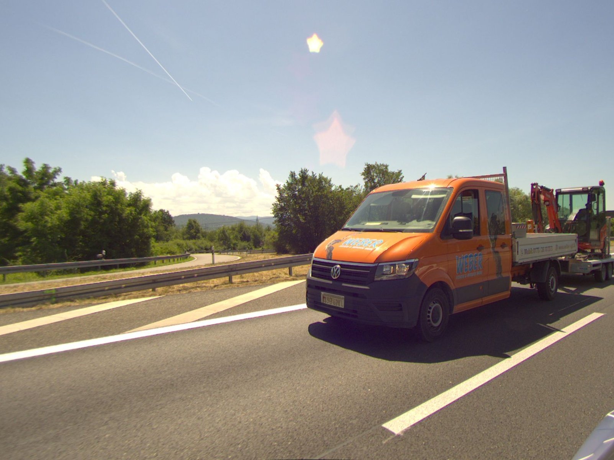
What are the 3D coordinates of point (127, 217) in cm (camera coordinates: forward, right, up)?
(2802, -1302, 88)

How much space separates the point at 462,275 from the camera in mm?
5376

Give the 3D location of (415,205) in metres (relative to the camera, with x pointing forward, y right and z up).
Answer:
(7.28, 2.10, 0.46)

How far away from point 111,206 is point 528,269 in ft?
85.1

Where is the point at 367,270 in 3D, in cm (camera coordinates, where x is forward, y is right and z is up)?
(545, 87, -56)

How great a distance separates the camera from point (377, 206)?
6.93 m

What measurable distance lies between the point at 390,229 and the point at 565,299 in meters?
4.67

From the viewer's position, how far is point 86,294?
7.96m

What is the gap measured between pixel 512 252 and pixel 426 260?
2463mm

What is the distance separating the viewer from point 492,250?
6023 mm

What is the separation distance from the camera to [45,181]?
3096 centimetres

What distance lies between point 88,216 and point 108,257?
3.87 m

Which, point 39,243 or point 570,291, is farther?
point 39,243

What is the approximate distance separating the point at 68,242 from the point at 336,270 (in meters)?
24.4

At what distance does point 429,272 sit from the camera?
16.3 feet

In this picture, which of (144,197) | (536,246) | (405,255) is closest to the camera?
(405,255)

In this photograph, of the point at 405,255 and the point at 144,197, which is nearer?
the point at 405,255

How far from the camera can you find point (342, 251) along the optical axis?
19.4ft

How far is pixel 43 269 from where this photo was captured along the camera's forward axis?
19.1 meters

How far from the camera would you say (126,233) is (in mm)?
28810

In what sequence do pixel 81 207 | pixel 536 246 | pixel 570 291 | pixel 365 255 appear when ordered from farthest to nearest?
pixel 81 207 > pixel 570 291 > pixel 536 246 > pixel 365 255

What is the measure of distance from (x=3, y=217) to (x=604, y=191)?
128ft

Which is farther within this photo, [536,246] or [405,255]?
[536,246]
